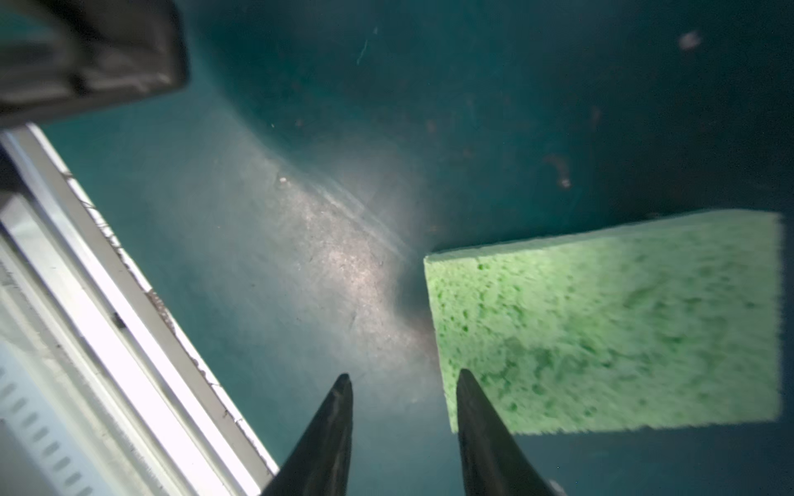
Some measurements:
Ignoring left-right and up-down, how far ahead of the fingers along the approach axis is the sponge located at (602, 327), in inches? Counting only the direction the gripper points, the sponge located at (602, 327) is ahead of the jaw tips by 0.5 inches.
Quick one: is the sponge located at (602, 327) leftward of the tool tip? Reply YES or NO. NO.
